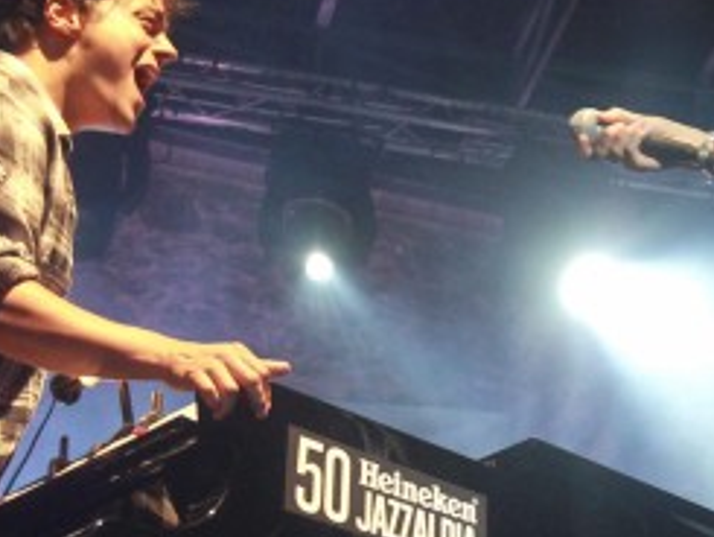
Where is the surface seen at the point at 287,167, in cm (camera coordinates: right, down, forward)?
(-37, -54, 935)

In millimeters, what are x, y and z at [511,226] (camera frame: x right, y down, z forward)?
(985, -272, 10977)

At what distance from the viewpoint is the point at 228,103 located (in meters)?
9.83

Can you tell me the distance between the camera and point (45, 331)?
7.90ft

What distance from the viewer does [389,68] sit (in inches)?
399

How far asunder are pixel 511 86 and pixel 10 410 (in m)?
7.21

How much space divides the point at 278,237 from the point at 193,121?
89 cm

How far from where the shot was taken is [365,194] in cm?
937

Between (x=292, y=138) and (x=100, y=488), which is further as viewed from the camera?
(x=292, y=138)

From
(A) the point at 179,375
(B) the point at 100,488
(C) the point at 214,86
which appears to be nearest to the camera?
(A) the point at 179,375

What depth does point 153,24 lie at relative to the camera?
323cm

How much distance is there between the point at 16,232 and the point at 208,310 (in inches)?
312

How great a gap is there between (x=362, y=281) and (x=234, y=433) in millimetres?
7920

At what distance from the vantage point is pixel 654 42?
9458mm

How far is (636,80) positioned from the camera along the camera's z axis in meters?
9.67

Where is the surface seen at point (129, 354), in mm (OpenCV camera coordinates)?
(-305, 118, 2383)

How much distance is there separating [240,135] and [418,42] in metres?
1.17

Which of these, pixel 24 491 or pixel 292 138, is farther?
pixel 292 138

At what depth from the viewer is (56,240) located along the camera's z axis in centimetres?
280

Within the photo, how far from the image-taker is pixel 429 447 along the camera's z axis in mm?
3182

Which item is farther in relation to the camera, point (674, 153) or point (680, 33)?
point (680, 33)

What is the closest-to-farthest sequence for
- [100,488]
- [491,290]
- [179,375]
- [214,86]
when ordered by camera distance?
[179,375]
[100,488]
[214,86]
[491,290]

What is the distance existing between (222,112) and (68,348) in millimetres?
7260
